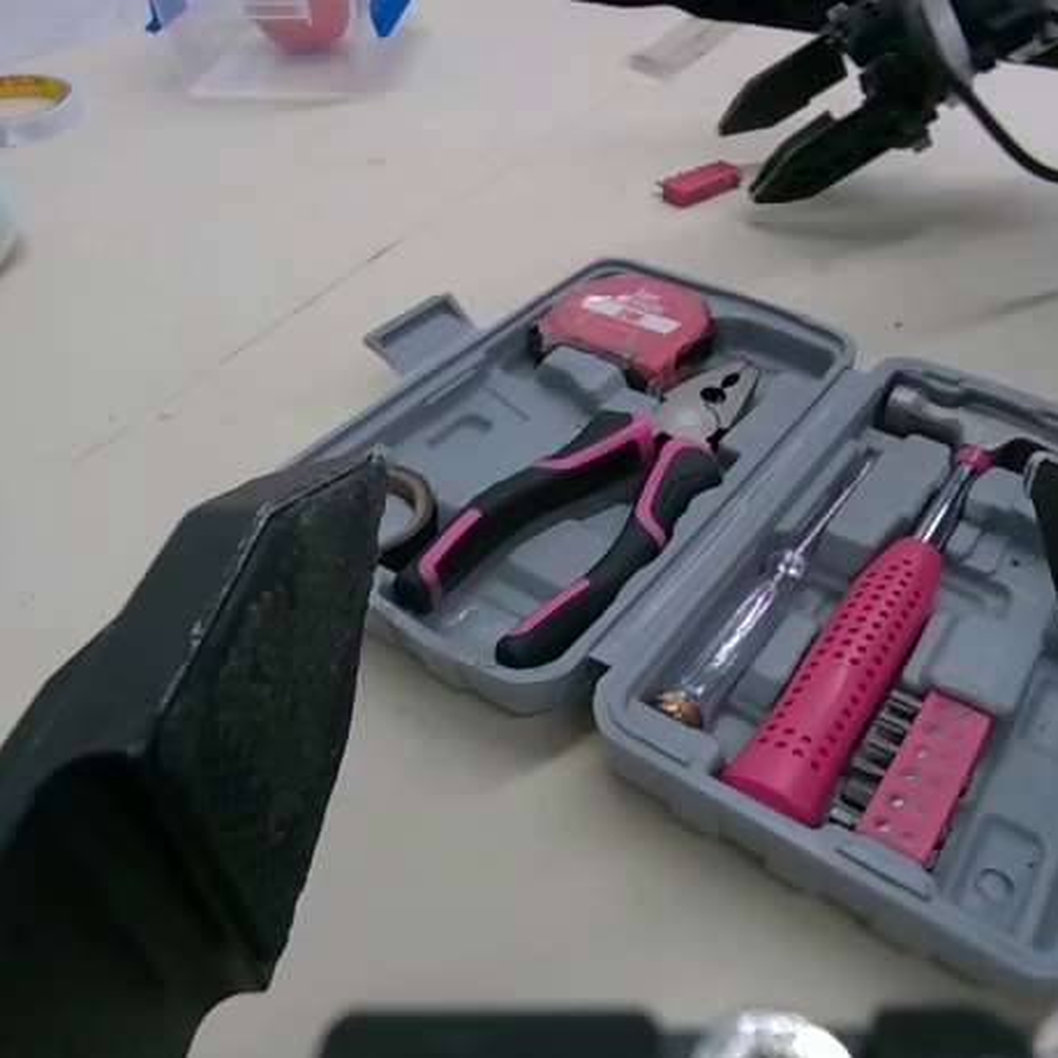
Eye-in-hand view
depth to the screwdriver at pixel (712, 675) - 9 inches
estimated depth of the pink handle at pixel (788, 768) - 8 inches
